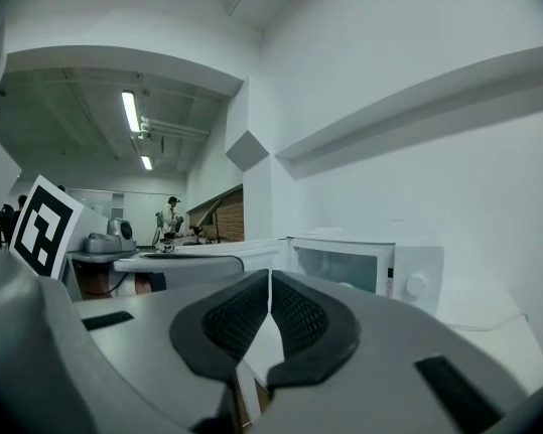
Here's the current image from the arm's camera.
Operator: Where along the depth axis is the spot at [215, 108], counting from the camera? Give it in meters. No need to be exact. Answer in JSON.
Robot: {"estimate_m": 2.37}
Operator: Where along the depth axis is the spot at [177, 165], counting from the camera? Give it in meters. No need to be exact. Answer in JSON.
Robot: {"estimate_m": 4.88}
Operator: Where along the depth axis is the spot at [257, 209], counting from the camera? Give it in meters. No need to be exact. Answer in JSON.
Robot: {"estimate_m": 1.04}
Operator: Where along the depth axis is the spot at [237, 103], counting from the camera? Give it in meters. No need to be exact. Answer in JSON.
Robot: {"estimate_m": 0.99}
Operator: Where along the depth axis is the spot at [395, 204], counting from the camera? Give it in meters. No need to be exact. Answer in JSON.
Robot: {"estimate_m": 0.52}
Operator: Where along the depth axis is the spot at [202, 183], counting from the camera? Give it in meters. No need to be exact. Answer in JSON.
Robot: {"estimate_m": 2.85}
